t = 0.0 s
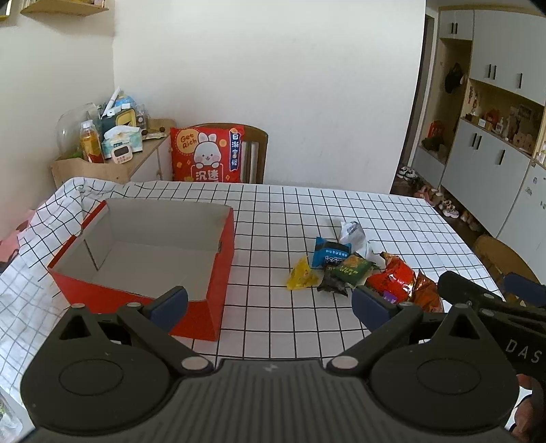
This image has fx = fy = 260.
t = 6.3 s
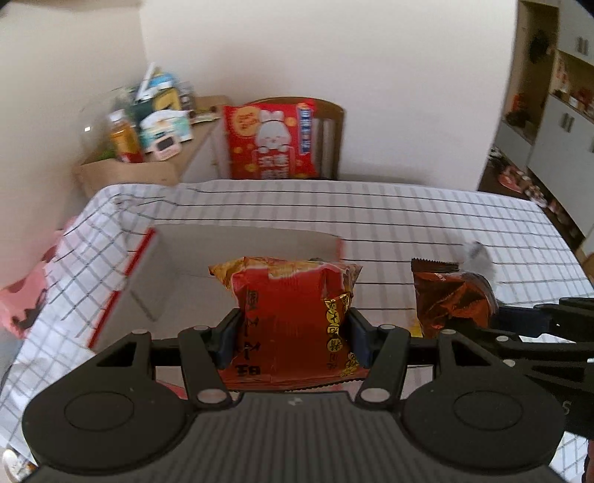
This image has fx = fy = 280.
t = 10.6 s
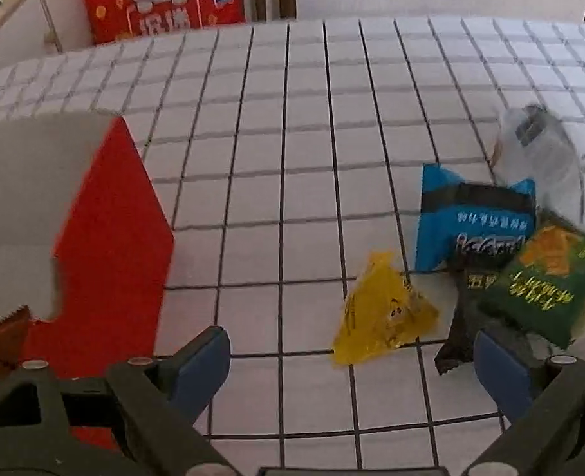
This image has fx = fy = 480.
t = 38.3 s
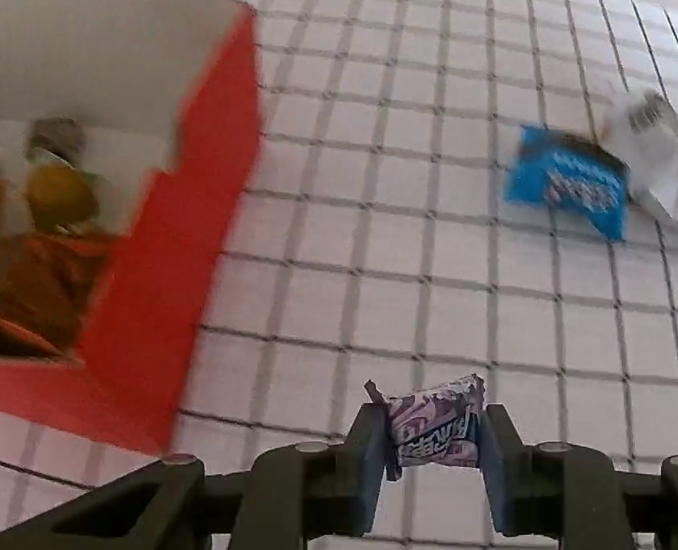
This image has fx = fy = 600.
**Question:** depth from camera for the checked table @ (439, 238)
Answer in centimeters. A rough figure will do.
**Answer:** 34 centimeters.

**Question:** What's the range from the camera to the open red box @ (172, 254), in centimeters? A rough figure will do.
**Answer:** 25 centimeters.

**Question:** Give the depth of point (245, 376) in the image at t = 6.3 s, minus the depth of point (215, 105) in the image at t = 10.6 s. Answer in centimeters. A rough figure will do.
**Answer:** -28 centimeters.

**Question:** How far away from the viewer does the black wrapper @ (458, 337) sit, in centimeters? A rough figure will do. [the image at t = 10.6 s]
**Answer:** 23 centimeters.

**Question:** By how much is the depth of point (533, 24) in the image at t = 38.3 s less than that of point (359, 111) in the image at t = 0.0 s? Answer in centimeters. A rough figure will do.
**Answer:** 70 centimeters.

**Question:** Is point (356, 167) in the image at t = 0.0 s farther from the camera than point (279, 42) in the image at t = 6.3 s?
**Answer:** Yes.

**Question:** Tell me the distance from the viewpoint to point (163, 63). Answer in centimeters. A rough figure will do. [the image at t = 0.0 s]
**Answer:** 96 centimeters.

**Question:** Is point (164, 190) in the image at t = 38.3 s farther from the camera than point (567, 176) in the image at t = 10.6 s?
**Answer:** No.

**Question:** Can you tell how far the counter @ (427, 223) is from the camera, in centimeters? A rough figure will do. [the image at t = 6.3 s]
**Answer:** 51 centimeters.

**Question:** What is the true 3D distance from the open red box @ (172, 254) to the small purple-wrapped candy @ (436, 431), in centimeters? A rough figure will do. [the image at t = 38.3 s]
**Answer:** 15 centimeters.

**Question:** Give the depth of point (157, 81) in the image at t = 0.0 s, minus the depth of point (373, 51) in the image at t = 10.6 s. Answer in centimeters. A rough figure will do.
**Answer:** 58 centimeters.

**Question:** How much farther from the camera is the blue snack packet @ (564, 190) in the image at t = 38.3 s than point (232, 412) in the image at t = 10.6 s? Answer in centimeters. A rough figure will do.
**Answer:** 8 centimeters.

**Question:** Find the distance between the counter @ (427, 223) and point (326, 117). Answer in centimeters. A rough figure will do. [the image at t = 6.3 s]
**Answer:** 69 centimeters.

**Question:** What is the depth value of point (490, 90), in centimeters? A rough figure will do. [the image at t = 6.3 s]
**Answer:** 87 centimeters.

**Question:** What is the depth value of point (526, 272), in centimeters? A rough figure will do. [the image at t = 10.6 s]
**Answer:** 22 centimeters.

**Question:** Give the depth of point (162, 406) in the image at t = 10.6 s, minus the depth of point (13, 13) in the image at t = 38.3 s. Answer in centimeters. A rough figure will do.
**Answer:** -23 centimeters.

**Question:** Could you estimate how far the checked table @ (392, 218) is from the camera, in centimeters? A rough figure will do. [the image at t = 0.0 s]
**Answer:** 64 centimeters.

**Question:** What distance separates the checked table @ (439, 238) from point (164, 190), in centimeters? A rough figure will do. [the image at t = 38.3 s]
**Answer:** 17 centimeters.

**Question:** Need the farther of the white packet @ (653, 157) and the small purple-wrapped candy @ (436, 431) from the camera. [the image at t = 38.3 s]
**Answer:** The white packet.

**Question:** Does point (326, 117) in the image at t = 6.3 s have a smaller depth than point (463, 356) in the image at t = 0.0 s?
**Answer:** No.

